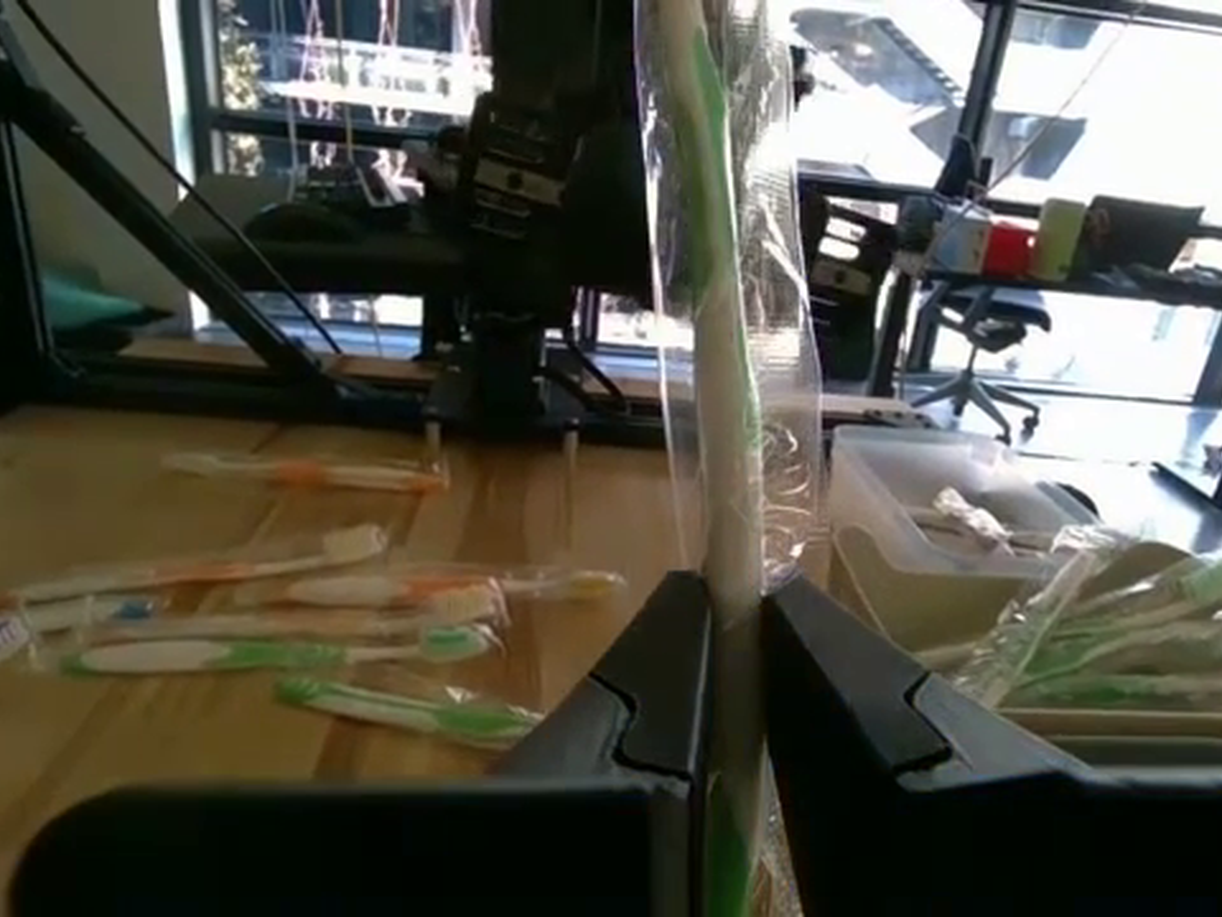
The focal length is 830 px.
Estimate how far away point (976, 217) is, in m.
2.213
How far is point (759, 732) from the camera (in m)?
0.096
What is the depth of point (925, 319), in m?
3.488
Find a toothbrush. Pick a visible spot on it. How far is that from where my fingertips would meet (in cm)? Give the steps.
Where the fingertips would meet: pixel (743, 600), depth ≈ 10.9 cm
Toothbrush: pixel (151, 658), depth ≈ 36.7 cm
Ahead = object depth − fingertip depth = 36.7 − 10.9 = 25.8 cm
Right of the fingertips ≈ -24.0 cm
Down from the fingertips ≈ 7.1 cm
Straight-line distance = √(ahead² + right² + down²) = √(25.8² + (-24.0)² + 7.1²) = 35.9 cm
